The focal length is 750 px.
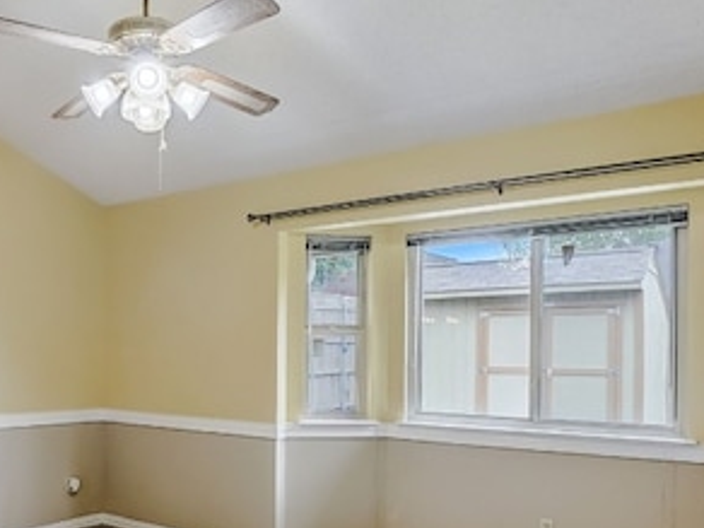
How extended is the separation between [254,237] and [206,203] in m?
0.46

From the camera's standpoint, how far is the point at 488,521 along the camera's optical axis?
427cm

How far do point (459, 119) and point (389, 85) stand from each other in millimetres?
440

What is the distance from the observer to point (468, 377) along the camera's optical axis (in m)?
4.65

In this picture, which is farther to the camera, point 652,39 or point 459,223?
point 459,223

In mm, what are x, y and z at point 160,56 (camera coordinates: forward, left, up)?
(2505, 638, 678)

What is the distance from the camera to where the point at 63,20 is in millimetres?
3491

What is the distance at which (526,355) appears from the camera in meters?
4.51

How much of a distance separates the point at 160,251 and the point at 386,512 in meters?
2.26

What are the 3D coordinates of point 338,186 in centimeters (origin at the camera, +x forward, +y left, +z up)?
(449, 10, 43)

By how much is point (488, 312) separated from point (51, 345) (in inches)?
111

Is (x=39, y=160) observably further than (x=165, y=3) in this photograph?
Yes

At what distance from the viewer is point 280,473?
447cm

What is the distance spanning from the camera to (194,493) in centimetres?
472

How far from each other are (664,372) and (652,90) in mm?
1399

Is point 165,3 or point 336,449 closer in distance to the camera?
point 165,3

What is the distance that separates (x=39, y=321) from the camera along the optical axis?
4732 millimetres

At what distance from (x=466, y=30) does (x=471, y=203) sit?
1034 mm

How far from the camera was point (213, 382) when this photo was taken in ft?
15.5

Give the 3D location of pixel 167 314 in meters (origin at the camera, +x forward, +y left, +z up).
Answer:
(4.96, 1.25, -0.34)

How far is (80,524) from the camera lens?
4870 millimetres
